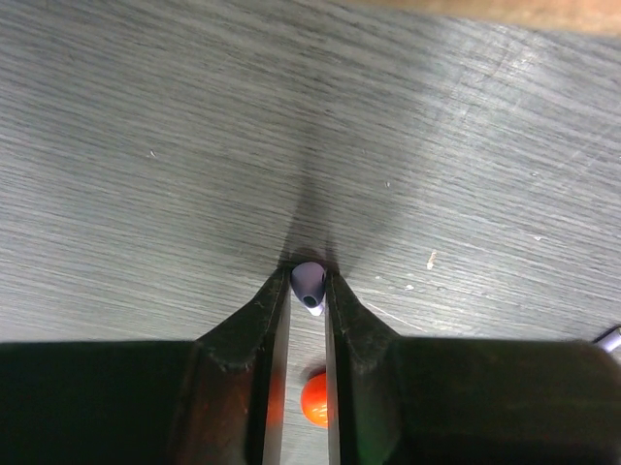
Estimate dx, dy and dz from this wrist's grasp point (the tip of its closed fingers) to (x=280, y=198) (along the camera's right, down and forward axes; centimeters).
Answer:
(-0.7, -2.8, -3.0)

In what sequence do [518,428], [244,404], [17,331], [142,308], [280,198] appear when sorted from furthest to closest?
1. [17,331]
2. [142,308]
3. [280,198]
4. [244,404]
5. [518,428]

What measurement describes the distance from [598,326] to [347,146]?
0.147 meters

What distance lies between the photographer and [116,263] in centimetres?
14.8

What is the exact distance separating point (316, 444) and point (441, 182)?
278 millimetres

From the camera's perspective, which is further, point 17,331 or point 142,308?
point 17,331

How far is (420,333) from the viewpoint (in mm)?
177

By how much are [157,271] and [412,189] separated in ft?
0.335

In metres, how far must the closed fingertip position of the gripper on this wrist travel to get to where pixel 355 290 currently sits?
0.022

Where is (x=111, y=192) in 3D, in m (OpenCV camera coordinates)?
(-0.064, -0.013, 0.121)

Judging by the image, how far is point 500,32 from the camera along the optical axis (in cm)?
8.2

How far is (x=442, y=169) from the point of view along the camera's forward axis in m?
0.109

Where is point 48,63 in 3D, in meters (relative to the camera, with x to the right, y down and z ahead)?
(-0.064, -0.041, 0.091)

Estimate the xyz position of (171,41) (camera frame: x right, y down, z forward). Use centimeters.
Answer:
(-3.2, -4.4, 8.6)

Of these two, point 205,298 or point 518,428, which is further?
point 205,298

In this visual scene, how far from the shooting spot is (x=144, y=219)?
12.9 cm

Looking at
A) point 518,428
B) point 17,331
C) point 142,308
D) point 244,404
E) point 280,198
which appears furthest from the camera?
point 17,331

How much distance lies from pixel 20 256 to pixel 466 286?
0.175 m

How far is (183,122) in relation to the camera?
10.2 centimetres

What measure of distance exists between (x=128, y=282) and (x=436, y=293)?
126 mm

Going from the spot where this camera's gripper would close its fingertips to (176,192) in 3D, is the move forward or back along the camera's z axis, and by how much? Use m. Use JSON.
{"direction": "back", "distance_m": 0.030}

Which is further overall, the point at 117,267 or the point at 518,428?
the point at 117,267

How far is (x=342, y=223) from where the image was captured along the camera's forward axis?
126 millimetres

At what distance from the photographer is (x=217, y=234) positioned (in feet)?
0.437

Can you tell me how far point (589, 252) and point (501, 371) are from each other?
0.416 feet

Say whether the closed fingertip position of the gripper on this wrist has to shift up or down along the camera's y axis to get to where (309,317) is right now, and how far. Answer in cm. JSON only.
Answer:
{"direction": "down", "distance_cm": 2.0}

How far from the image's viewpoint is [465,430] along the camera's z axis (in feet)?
0.099
